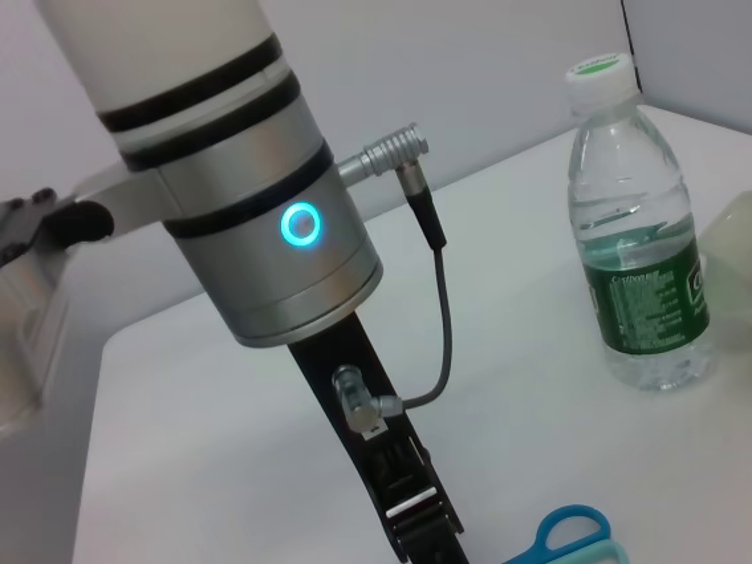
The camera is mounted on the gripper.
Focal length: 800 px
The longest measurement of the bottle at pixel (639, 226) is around 7.0 inches.
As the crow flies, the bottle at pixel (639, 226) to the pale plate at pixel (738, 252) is 3.9 inches.
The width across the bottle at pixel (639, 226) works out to 2.3 inches.
